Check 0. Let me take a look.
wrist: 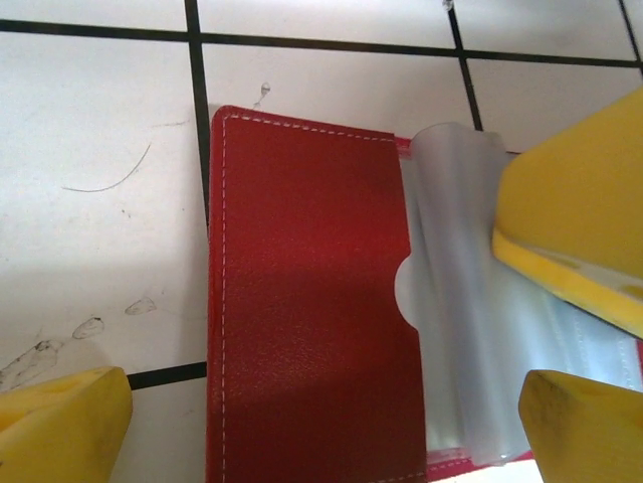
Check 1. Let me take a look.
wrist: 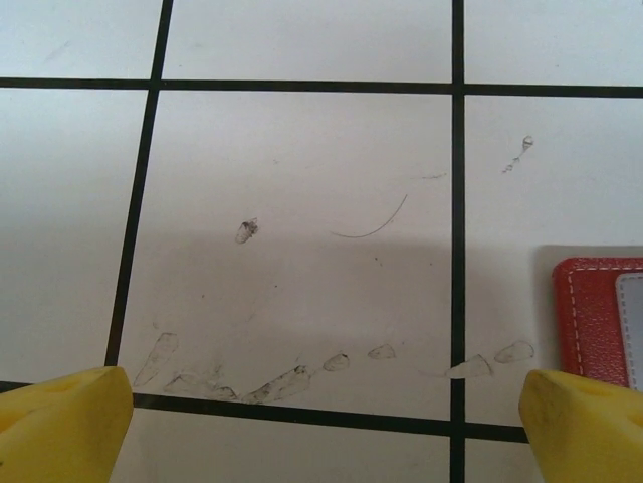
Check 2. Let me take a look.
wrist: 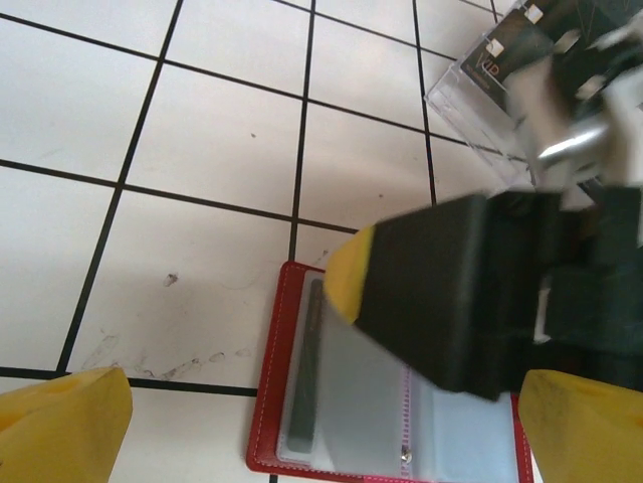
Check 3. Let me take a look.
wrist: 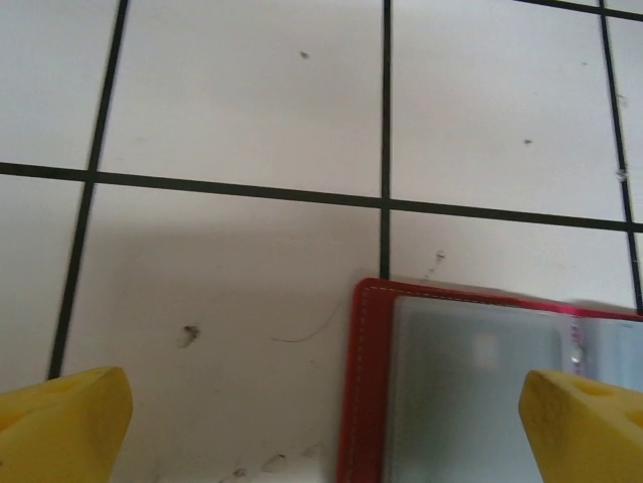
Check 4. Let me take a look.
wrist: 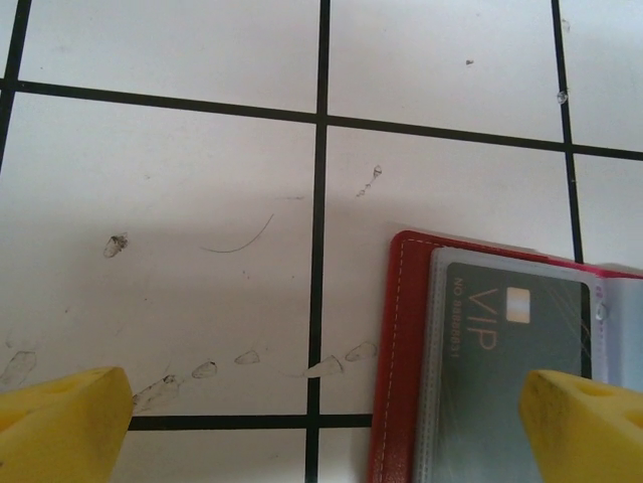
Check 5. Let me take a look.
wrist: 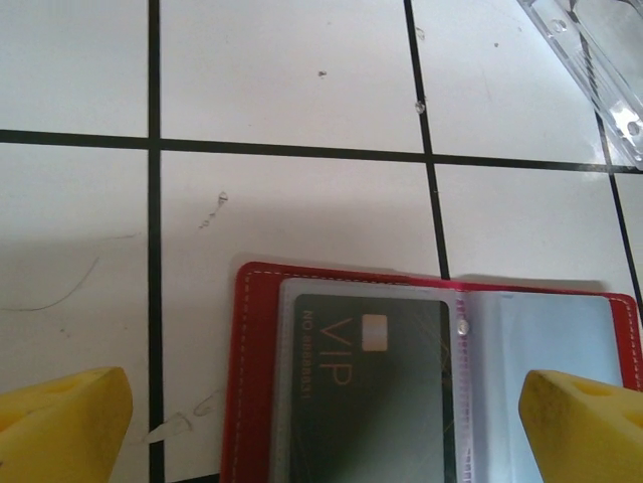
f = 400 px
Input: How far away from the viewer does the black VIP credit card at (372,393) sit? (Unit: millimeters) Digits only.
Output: 118
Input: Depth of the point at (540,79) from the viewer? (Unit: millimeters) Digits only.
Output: 183
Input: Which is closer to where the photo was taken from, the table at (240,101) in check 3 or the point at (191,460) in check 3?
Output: point at (191,460) in check 3
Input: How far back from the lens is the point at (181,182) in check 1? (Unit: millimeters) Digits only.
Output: 125
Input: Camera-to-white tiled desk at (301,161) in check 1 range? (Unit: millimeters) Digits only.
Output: 123
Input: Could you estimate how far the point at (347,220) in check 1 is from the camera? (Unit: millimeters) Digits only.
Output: 119
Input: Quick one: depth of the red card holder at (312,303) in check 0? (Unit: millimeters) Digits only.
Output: 105
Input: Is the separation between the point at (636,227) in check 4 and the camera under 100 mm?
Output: No.
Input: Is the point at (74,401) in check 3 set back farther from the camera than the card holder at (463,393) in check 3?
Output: No.
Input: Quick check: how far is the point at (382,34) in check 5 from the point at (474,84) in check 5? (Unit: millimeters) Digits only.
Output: 45
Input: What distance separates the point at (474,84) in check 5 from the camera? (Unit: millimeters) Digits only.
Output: 170
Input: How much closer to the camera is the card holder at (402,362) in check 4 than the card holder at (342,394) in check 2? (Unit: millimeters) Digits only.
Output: 82
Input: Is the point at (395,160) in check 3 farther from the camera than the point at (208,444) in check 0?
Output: Yes.
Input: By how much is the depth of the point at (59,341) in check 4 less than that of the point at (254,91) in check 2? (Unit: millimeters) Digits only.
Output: 162
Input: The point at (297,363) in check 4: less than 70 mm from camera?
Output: No.
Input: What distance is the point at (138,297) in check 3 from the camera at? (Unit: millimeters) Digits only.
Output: 123
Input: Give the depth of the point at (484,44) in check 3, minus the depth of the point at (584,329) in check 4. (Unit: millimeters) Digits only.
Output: 31
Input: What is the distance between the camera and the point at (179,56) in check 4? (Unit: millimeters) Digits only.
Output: 135
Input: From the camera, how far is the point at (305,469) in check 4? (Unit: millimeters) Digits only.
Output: 119
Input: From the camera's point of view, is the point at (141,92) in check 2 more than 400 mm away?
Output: No.
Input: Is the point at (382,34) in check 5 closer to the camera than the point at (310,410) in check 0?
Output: No.
